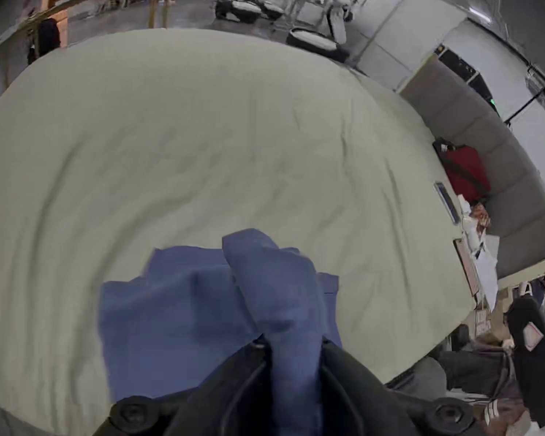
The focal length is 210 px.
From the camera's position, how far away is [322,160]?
13.76 inches

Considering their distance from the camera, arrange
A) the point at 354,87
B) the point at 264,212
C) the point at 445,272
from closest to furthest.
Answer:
the point at 264,212 < the point at 445,272 < the point at 354,87

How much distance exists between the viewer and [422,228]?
0.37m

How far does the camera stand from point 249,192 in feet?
0.88

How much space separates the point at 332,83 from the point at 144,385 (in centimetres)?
82.2

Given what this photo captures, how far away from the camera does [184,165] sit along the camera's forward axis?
25.7 centimetres

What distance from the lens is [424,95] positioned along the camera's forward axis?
2.566 feet

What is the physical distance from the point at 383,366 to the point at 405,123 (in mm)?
858

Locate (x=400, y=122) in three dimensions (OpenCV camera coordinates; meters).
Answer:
(0.482, -0.389, 0.656)

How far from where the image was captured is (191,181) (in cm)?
24.8

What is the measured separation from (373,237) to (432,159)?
59.8 cm

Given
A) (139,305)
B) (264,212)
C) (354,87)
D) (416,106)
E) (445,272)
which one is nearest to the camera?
(139,305)

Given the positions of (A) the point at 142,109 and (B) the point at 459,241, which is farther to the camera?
(B) the point at 459,241

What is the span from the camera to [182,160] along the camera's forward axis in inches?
10.23

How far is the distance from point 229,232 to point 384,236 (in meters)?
0.25

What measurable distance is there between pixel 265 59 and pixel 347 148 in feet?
1.40

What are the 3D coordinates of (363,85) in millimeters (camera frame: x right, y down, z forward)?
(375, -589, 736)

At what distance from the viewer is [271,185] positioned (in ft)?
0.93

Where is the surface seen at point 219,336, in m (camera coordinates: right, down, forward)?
(-0.051, 0.107, 0.167)

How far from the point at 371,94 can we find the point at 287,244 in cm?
80.7

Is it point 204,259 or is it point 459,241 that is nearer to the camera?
point 204,259

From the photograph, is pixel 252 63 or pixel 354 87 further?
pixel 354 87

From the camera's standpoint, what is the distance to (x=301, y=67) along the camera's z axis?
0.59m
